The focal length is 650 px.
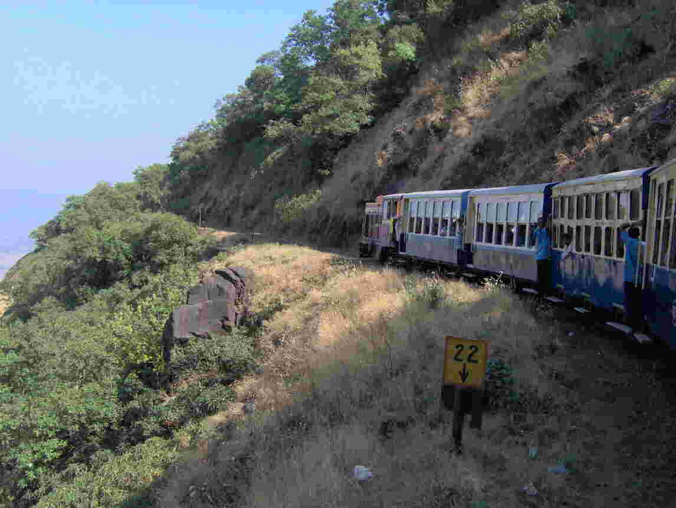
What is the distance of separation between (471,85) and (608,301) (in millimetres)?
27222

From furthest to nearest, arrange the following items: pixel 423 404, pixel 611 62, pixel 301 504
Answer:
pixel 611 62 > pixel 423 404 > pixel 301 504

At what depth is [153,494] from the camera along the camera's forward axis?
13.1 metres

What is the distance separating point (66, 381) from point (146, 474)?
465 inches

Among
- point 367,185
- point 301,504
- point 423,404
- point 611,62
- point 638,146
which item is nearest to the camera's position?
point 301,504

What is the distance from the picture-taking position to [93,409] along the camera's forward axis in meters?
19.4

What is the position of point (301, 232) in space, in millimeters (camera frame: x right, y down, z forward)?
(-2584, -1509, 45688)

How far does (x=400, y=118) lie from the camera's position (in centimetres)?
4269

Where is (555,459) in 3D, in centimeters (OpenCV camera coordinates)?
(257, 243, 771)

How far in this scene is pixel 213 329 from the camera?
22047 mm

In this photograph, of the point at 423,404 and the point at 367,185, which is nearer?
the point at 423,404

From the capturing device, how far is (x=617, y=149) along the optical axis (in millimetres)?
21031

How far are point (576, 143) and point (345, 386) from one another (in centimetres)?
1689

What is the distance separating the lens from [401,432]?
908 centimetres

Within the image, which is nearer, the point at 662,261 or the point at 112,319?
the point at 662,261

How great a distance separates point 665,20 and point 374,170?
61.4 feet

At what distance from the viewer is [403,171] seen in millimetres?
38125

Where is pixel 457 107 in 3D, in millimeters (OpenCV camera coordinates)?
(6684, -8202, 36469)

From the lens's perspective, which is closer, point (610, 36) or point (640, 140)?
point (640, 140)

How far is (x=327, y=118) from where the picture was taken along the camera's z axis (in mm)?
46188

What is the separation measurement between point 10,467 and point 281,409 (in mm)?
13285

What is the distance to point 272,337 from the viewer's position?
18875 millimetres

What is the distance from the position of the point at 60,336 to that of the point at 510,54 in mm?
27918
